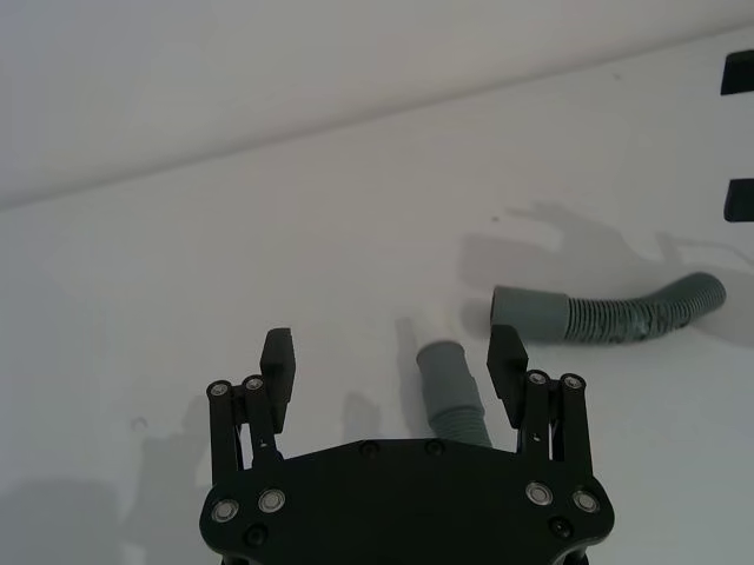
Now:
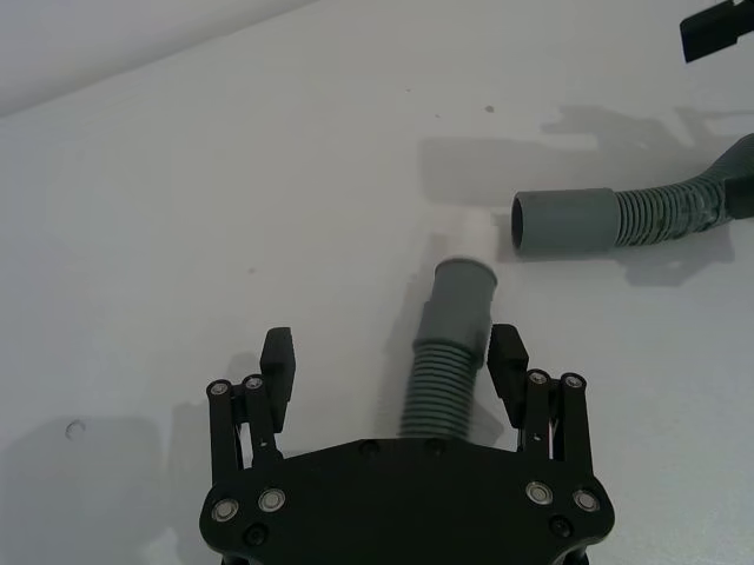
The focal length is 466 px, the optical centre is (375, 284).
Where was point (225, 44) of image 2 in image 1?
[308, 173]
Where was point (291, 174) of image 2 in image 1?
[342, 276]
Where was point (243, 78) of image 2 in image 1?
[317, 200]
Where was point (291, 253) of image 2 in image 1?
[334, 333]
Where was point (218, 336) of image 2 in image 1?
hidden
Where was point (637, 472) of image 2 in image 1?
hidden
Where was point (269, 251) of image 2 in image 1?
[318, 329]
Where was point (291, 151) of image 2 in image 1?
[344, 258]
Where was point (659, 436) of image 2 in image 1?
hidden
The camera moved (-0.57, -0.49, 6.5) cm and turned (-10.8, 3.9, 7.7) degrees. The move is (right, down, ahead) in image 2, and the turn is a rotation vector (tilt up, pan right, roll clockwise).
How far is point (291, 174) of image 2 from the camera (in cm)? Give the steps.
Match in image 1: (342, 276)
Lens distortion: small
Corrected for the turn = (342, 276) rotated by (10.8, -3.9, -7.7) degrees = (302, 193)
Parallax in y = 193 - 174 = 19 px
Pixels from centre = 193 - 284 = -91 px
Depth = (focal length * move down - pixels from centre * move ahead) / parallax = (466 * (-0.49) - (-91) * 6.5) / 19 = (-228.34 - (-591.5)) / 19 = 363.16 / 19 = 19.1 cm
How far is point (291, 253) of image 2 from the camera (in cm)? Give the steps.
Match in image 1: (334, 333)
Lens distortion: small
Corrected for the turn = (334, 333) rotated by (10.8, -3.9, -7.7) degrees = (303, 252)
Parallax in x = 303 - 291 = 12 px
Pixels from centre = 303 - 375 = -72 px
Depth = (focal length * move right - pixels from centre * move ahead) / parallax = (466 * (-0.57) - (-72) * 6.5) / 12 = (-265.62 - (-468)) / 12 = 202.38 / 12 = 16.9 cm
